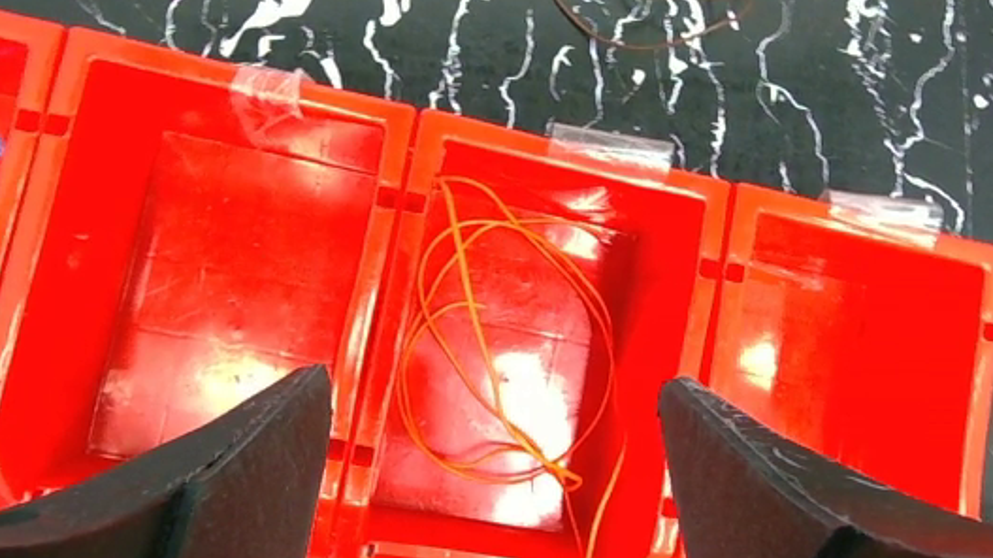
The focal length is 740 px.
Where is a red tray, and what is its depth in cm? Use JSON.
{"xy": [198, 255], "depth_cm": 31.7}
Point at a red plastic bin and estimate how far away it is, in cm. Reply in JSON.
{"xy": [417, 525], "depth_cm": 30.1}
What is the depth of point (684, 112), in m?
0.361
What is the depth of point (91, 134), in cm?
25.4
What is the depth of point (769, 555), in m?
0.094
